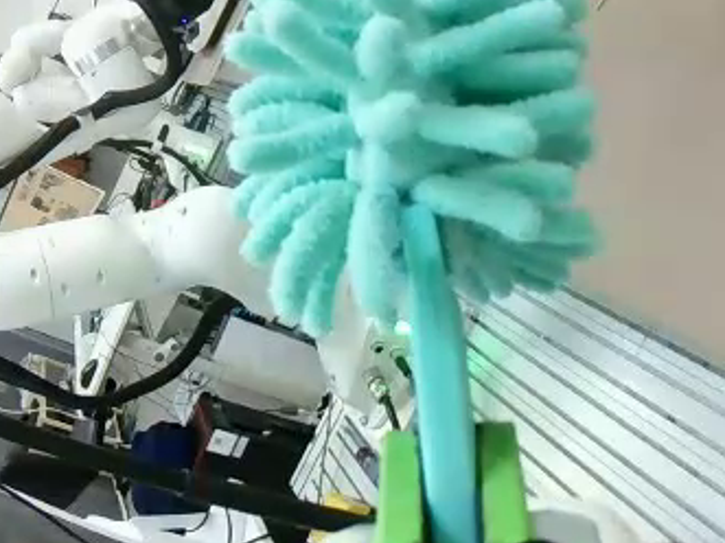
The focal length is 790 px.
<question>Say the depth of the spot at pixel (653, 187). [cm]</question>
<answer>Depth: 61.7 cm.</answer>
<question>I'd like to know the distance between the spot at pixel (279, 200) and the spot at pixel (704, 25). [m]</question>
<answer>About 0.599 m.</answer>
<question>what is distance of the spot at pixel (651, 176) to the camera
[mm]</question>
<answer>The depth is 623 mm.</answer>
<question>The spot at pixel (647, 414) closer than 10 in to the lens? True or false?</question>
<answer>false</answer>
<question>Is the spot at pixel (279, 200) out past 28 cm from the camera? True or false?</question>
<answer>false</answer>
